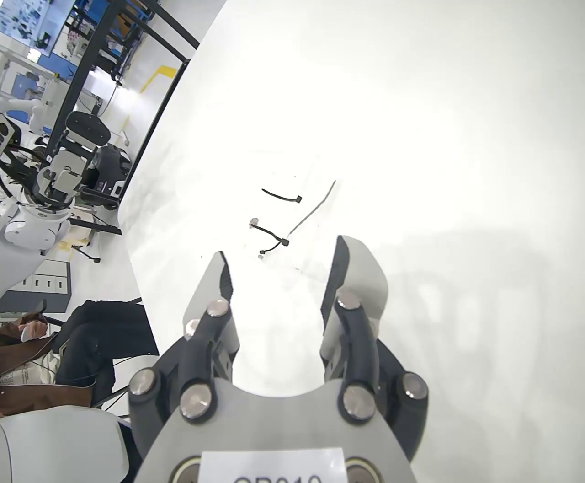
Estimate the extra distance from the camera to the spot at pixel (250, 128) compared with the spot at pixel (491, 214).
154 millimetres
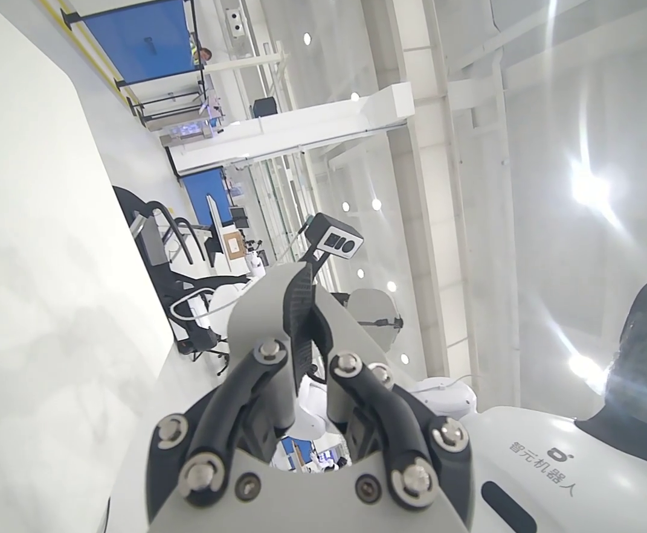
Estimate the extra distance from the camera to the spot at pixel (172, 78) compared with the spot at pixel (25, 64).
3175 millimetres
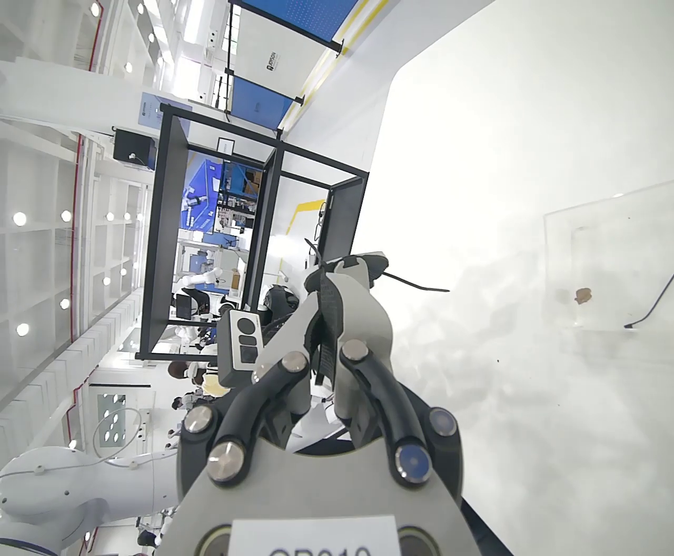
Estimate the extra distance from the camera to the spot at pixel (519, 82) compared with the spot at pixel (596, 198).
73 millimetres
